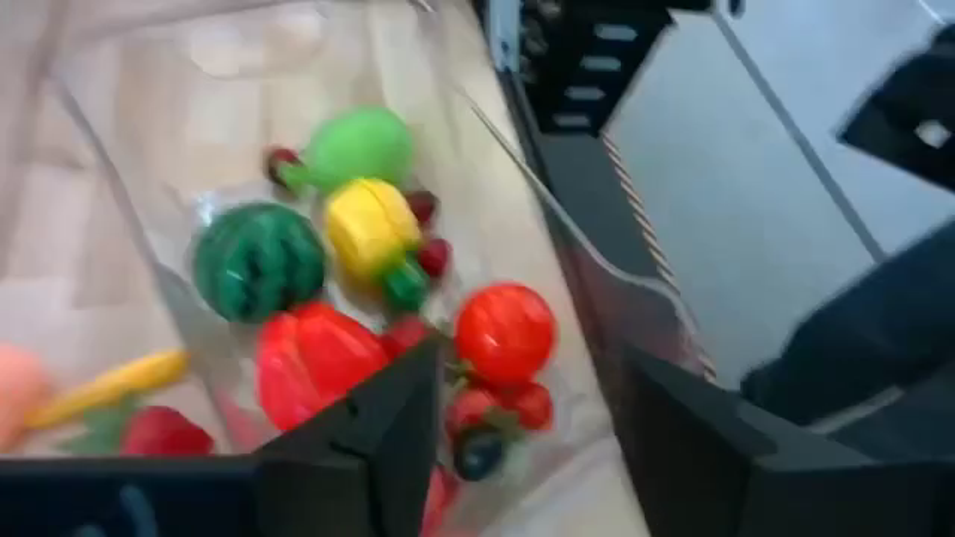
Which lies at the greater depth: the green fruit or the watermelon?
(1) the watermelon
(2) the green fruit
(2)
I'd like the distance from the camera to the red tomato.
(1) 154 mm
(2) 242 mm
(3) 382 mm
(2)
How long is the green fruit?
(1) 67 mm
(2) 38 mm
(1)
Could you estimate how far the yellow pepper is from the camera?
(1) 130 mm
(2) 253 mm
(2)
